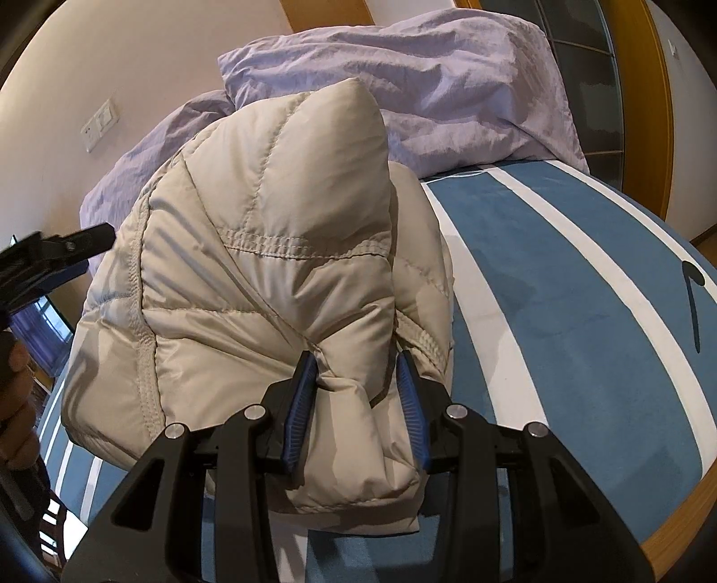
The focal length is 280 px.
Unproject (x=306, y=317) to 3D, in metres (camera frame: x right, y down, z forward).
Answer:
(-0.021, 0.011, 0.114)

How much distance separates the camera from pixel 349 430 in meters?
0.087

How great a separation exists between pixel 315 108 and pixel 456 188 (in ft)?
0.958

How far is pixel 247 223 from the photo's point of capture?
11.6 centimetres

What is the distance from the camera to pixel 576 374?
0.394 feet

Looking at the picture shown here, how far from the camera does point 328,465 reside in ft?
0.256

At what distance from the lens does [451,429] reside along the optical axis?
7.0cm

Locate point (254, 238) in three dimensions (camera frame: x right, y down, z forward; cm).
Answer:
(-4.5, -2.3, 11.4)

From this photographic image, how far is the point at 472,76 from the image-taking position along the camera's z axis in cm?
30.4

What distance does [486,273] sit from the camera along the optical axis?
209 mm

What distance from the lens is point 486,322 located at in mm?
174

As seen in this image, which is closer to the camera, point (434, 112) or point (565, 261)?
point (565, 261)

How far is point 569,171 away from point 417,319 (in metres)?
0.412

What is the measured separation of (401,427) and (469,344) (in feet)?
0.306

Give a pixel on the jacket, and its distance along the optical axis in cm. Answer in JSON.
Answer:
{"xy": [269, 251], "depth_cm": 11.2}

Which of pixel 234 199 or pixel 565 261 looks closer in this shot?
pixel 234 199

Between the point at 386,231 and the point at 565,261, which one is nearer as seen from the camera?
the point at 386,231

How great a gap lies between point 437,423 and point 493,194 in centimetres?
32.4
